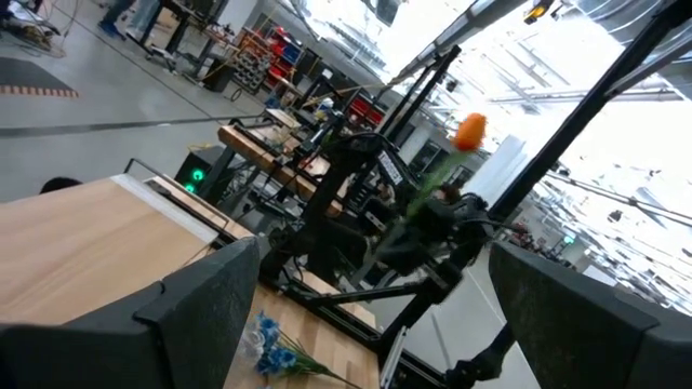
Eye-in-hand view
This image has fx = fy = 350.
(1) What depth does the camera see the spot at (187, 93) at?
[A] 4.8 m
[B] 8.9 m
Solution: [A] 4.8 m
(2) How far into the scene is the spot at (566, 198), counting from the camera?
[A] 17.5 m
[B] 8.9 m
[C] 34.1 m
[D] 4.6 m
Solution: [D] 4.6 m
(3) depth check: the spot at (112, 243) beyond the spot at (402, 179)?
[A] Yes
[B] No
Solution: [B] No
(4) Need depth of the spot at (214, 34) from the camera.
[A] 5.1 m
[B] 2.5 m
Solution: [A] 5.1 m
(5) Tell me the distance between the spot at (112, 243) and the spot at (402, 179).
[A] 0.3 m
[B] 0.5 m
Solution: [B] 0.5 m
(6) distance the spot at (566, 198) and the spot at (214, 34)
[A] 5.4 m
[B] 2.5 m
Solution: [A] 5.4 m
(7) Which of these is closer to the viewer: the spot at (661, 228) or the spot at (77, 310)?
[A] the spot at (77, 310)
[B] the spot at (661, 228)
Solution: [A] the spot at (77, 310)
